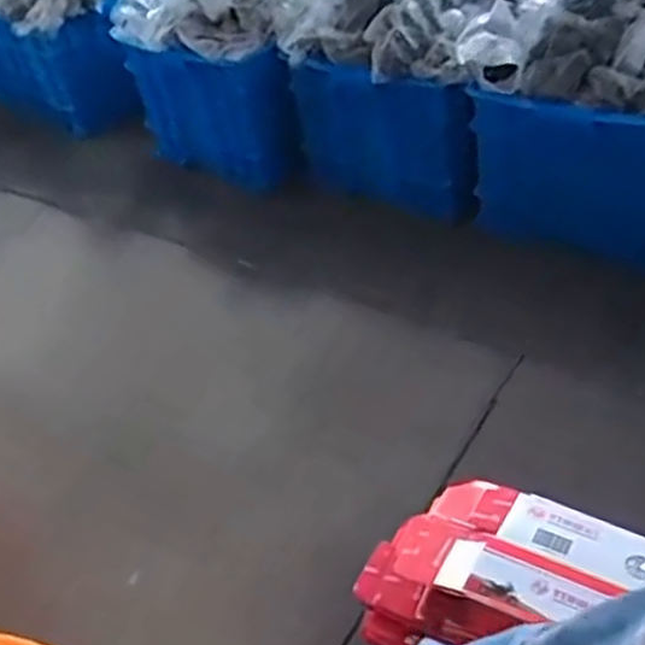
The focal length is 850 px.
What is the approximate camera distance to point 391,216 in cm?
157.2

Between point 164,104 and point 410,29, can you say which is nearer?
point 410,29

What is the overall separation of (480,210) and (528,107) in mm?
232

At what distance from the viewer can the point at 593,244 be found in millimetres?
1399

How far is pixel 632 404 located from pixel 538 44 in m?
0.57

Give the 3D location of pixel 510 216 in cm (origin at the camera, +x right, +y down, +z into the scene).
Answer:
(32.3, -18.2, 143.8)

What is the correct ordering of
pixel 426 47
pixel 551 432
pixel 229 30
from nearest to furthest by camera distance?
1. pixel 551 432
2. pixel 426 47
3. pixel 229 30

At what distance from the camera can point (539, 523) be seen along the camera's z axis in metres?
0.90

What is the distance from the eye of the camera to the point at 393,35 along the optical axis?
1388 mm

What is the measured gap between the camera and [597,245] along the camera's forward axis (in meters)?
1.40

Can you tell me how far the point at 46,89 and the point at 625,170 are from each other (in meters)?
1.31

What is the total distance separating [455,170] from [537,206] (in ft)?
0.49

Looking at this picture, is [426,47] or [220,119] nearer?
[426,47]

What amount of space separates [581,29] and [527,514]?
767mm

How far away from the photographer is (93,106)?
1876mm

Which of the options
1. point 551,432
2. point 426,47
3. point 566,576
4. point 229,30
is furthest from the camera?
point 229,30

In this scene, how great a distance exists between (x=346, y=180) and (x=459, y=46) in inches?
13.61

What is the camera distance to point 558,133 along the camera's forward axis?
1281mm

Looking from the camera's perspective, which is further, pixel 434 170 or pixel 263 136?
pixel 263 136

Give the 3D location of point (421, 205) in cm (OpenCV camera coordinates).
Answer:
(17.6, -20.8, 150.2)

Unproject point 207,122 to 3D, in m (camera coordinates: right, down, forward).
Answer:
(-0.225, -0.394, 1.675)

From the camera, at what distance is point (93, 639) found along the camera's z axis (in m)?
1.11

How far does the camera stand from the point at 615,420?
4.014ft
